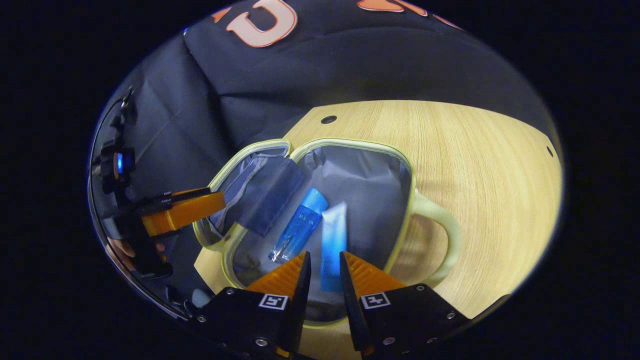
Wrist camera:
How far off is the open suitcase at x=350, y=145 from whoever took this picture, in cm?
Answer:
25.6 cm.
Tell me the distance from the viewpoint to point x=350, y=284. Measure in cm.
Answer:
8.7 cm.
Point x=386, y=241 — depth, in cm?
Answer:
19.6 cm.
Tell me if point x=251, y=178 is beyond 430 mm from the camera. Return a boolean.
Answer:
False
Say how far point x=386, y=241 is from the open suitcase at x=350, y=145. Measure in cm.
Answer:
17.7 cm.
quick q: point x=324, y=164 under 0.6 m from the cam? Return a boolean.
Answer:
True
